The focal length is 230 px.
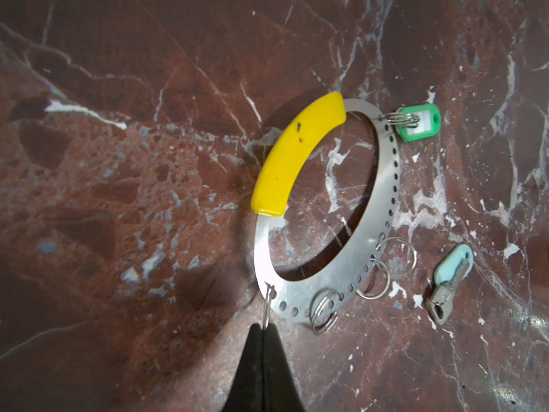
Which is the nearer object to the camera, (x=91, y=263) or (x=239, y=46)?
(x=91, y=263)

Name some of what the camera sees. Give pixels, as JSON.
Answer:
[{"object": "small split ring", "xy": [269, 303]}]

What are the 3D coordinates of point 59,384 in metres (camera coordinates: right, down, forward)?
(-0.081, 0.062, 0.083)

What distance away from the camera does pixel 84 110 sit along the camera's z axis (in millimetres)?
89

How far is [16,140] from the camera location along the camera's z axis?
8.0 cm

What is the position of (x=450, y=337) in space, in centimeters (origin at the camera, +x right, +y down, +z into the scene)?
(13.4, 9.3, 18.2)

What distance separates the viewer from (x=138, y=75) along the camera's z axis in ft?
0.322

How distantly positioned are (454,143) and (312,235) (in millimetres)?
152

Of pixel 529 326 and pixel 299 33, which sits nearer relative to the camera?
pixel 299 33

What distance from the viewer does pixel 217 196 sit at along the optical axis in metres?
0.111

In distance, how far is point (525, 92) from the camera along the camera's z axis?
25.1 cm

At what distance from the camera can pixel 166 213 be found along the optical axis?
0.101 m

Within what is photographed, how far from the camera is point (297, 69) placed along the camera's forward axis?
0.133 metres

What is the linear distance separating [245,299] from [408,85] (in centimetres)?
17.8

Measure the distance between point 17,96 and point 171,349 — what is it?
4.34 inches

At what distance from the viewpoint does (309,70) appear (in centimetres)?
13.7

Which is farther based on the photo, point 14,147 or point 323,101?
point 323,101
